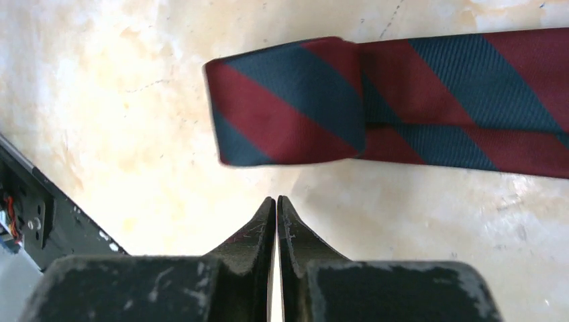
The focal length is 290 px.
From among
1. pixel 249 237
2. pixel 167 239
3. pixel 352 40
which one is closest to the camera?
pixel 249 237

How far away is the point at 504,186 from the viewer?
11.9cm

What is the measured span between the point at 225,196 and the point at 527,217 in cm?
15.7

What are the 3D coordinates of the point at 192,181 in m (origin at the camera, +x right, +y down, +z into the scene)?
(-0.064, 0.013, 0.203)

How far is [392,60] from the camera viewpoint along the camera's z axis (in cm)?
11.9

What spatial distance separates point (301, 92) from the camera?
10.0 cm

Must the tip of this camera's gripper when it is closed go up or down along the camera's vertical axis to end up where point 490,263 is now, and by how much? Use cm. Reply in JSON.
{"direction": "down", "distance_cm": 2.4}

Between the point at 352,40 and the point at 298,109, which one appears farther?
the point at 352,40

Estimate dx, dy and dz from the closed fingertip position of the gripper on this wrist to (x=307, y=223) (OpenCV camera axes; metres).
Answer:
(0.017, 0.014, 0.017)

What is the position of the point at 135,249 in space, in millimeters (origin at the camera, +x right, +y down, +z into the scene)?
(-130, 76, 252)

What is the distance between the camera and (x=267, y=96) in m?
0.105

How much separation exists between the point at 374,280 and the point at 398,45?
0.366 feet

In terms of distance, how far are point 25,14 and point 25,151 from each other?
0.144 m

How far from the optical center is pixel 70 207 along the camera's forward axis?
0.957 ft

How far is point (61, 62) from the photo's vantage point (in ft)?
0.837

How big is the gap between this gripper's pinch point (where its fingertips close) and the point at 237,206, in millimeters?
48

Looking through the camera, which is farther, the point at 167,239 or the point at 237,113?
the point at 167,239

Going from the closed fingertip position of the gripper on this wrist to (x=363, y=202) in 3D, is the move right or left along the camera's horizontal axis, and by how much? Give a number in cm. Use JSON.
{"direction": "right", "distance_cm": 4.4}

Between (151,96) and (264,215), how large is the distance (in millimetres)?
146

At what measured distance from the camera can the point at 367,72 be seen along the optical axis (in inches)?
4.91

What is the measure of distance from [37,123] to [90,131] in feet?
0.311

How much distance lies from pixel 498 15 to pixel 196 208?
0.195 m

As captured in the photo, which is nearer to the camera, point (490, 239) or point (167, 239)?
point (490, 239)

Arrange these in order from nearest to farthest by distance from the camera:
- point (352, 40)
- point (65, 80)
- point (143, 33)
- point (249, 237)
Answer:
point (249, 237), point (352, 40), point (143, 33), point (65, 80)

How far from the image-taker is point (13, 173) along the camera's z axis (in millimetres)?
316

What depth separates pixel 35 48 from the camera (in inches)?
10.68

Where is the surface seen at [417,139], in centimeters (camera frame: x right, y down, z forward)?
(5.8, -1.0, 12.6)
